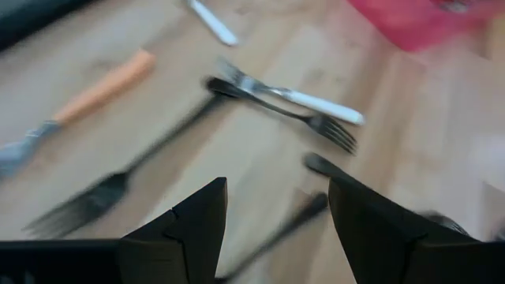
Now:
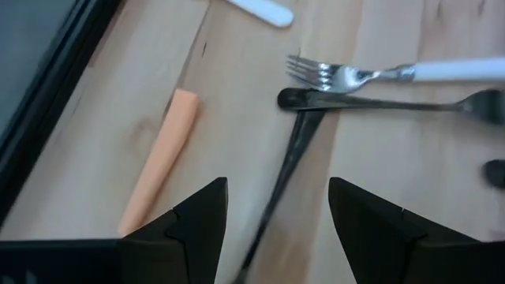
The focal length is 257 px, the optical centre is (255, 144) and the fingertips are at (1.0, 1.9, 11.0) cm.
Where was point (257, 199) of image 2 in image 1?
[154, 138]
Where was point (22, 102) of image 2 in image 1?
out of view
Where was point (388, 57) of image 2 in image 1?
[282, 84]
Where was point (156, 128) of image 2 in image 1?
[112, 68]
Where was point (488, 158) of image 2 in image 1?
[309, 151]
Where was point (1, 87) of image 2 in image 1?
out of view
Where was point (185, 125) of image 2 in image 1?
[133, 73]
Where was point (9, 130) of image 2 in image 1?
out of view
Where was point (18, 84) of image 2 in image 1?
out of view
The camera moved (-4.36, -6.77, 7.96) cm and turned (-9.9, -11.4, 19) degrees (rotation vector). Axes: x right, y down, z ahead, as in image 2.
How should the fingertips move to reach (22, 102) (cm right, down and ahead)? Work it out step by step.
Match in image 1: out of view, so can't triangulate
Depth ~ 20.3 cm
Right of the camera ~ -18.7 cm
Down from the camera ~ -3.3 cm
From the fingertips = (right, down, depth) - fingertips = (-18.7, -3.3, 20.3) - (1.0, 1.9, 11.0) = (-19.7, -5.2, 9.3) cm
Between the fingers? no
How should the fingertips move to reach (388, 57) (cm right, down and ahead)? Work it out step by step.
Match in image 1: (282, 84)
Lens distortion: small
Without the rotation = (282, 84) rotated by (9.9, 11.4, -19) degrees = (307, 17)
Disparity in x = 307 - 388 = -81 px
Pixels from centre = 307 - 255 = 52 px
Depth = (focal length * move right - pixels from centre * move ahead) / disparity = (257 * (-4.36) - 52 * 7.96) / (-81) = (-1120.52 - 413.92) / (-81) = -1534.44 / (-81) = 18.9 cm
Right of the camera = (x - centre x) * depth / focal length = (388 - 255) * 18.9 / 257 = 9.8 cm
Down from the camera = (y - centre y) * depth / focal length = (57 - 144) * 18.9 / 257 = -6.4 cm
From the fingertips = (right, down, depth) - fingertips = (9.8, -6.4, 18.9) - (1.0, 1.9, 11.0) = (8.8, -8.3, 7.9) cm
Between the fingers? no
